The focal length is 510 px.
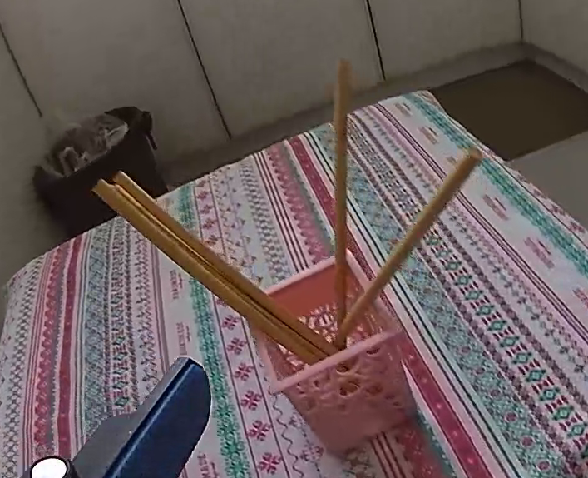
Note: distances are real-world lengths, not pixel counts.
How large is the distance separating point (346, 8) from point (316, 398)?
101.0 centimetres

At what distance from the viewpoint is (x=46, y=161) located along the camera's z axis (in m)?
1.02

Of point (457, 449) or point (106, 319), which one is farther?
point (106, 319)

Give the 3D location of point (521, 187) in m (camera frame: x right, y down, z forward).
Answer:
(0.218, -0.050, 0.459)

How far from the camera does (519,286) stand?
37.9 cm

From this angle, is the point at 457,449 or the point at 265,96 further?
the point at 265,96

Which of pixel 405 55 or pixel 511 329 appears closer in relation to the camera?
pixel 511 329

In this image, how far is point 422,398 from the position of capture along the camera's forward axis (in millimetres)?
342

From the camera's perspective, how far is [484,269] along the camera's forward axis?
40.4cm

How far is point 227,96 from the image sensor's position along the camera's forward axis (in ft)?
3.78

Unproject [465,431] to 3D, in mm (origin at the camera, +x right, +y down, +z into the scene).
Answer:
(108, 129, 310)

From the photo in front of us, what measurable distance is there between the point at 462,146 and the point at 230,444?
38.2cm

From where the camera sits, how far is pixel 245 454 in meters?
0.35

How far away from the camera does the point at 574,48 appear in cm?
99.2

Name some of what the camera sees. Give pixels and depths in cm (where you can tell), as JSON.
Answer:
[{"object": "dark waste bin", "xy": [97, 171]}, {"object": "patterned tablecloth", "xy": [501, 310], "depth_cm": 37.0}, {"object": "pink lattice utensil holder", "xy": [338, 372], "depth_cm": 26.6}]

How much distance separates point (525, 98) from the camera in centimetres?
114.2

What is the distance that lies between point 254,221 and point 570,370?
13.74 inches

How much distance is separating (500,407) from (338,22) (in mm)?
992
